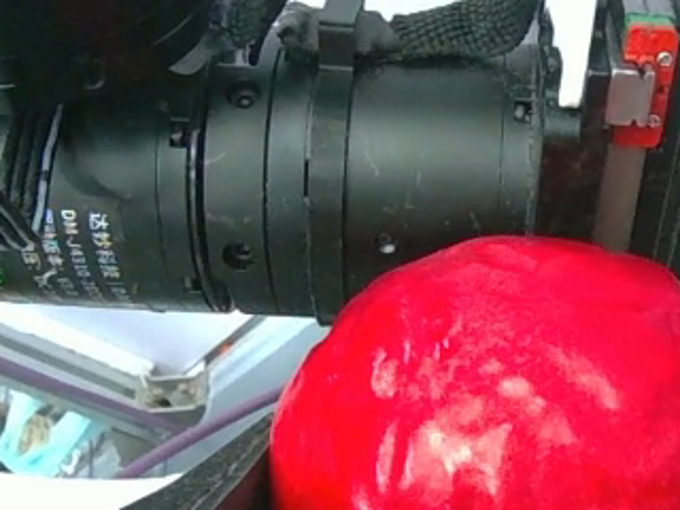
Q1. Which has the larger depth value, pixel <666, 307> or pixel <236, 166>?
A1. pixel <236, 166>

Q2. Give me the depth of pixel <124, 324>. I need it in meters. Just the number.
A2. 0.765

Q3. Give me the depth of pixel <147, 58>. I need it in meters. Just the number.
A3. 0.146

Q4. How far back from the lens is pixel <183, 56> in meters? Just the number.
A4. 0.155

Q5. Checking: how far is pixel <281, 79> from my camera right now in meters? Just the number.
A5. 0.162

Q6. Estimate the distance between the camera and pixel <377, 285>. I need it in meters. Just the number.
A6. 0.125

